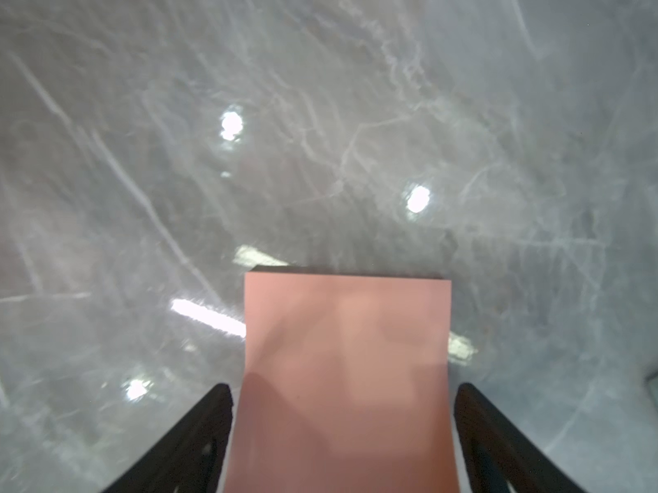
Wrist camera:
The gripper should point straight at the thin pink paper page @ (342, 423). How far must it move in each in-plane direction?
Go 0.1 centimeters left and 1.4 centimeters down.
